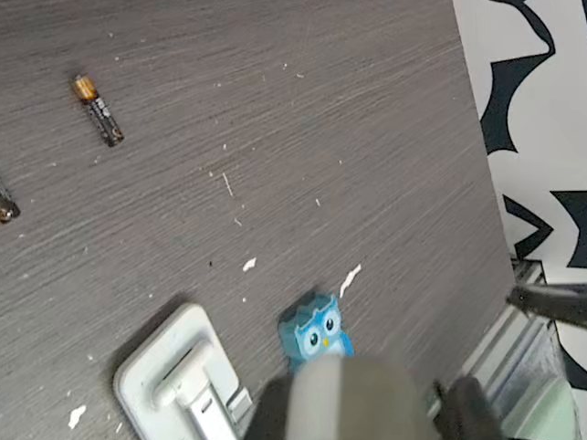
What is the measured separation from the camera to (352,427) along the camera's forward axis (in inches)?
3.10

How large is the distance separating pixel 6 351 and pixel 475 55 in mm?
605

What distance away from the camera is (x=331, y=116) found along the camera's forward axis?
1.728 ft

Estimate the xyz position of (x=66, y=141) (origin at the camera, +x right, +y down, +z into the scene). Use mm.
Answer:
(-128, -46, 370)

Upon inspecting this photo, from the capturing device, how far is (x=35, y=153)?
1.175ft

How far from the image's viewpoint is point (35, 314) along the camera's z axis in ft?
1.198

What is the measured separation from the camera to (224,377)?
435 mm

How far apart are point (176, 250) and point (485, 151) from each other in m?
0.436

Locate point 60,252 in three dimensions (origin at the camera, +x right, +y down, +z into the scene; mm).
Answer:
(-127, 12, 372)

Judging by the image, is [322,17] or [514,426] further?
[514,426]

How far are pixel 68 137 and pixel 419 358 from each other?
39.0 centimetres

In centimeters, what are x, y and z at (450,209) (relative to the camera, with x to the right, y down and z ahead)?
(17.3, -1.4, 66.2)

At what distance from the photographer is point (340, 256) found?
0.535 metres

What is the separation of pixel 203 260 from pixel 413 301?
0.816 ft

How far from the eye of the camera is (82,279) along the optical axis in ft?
1.252

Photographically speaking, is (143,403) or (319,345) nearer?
(143,403)

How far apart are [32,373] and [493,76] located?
596 mm

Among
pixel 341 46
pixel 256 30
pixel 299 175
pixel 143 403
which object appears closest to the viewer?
pixel 143 403

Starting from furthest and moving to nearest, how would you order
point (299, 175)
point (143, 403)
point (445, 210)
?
point (445, 210) > point (299, 175) > point (143, 403)

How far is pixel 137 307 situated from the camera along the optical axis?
406 mm

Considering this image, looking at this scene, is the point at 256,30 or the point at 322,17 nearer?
the point at 256,30

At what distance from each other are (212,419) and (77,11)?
0.806 ft

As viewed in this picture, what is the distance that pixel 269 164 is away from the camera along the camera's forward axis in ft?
1.567
